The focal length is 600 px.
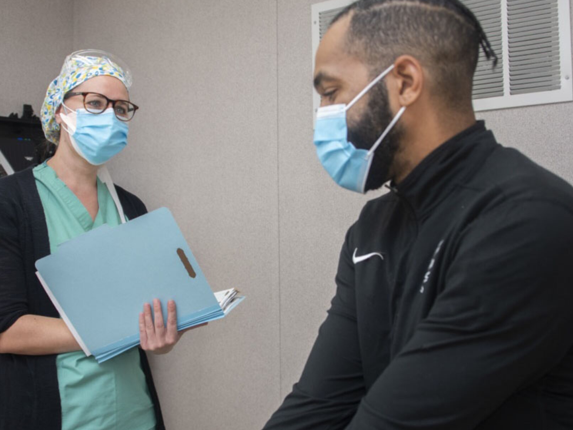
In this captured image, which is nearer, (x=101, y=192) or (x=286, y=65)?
(x=101, y=192)

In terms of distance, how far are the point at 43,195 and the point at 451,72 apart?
1.07 m

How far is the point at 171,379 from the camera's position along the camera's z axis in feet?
7.65

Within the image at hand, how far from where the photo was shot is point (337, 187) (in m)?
1.95

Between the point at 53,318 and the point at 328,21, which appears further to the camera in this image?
the point at 328,21

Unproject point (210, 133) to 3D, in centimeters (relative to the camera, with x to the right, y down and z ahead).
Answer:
(-29, -30, 225)

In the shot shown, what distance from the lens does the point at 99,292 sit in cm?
137

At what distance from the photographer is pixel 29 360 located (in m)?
1.40

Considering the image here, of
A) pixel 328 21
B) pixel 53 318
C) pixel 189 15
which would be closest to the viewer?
pixel 53 318

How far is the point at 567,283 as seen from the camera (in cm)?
66

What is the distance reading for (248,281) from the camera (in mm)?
2149

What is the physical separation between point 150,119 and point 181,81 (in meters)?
0.21

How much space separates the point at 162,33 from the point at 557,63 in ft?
4.83

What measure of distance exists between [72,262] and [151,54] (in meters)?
1.30

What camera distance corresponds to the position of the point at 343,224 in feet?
6.38

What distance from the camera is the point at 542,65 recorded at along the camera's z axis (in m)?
1.62

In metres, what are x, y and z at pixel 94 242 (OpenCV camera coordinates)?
(-0.43, 0.06, 1.36)

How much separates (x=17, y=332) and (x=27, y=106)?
1293mm

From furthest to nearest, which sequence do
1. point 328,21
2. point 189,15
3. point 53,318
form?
point 189,15, point 328,21, point 53,318

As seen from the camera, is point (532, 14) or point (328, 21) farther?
point (328, 21)

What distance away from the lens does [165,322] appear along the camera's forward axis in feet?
4.65

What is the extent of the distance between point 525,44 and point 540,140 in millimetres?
262

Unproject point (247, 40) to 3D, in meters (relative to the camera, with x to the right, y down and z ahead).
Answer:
(-0.14, -0.63, 2.17)
